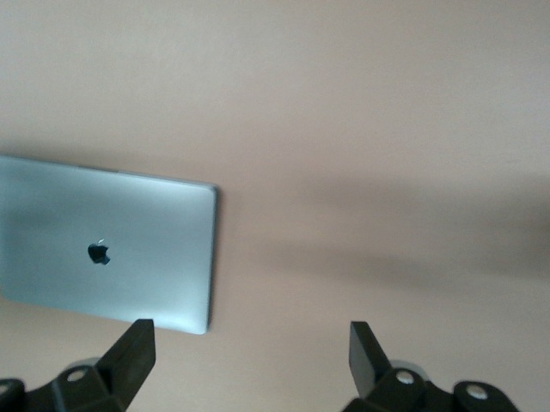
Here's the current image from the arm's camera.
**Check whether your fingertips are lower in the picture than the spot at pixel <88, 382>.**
No

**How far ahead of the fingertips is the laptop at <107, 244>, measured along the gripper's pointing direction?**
26.7 cm

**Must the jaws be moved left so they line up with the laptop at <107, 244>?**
Yes

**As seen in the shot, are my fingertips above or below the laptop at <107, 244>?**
Below

